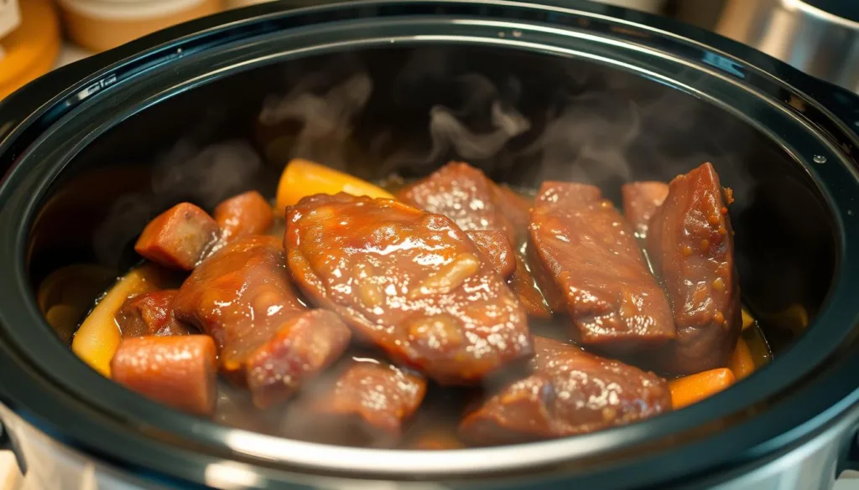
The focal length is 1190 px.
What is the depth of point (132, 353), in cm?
38.1
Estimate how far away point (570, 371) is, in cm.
39.6
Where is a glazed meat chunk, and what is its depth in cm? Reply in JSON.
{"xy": [406, 284], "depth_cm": 40.3}
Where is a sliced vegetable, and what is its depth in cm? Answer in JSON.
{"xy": [320, 183], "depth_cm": 51.5}
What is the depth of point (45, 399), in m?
0.342
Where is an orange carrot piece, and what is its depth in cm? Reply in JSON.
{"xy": [700, 386], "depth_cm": 42.4}
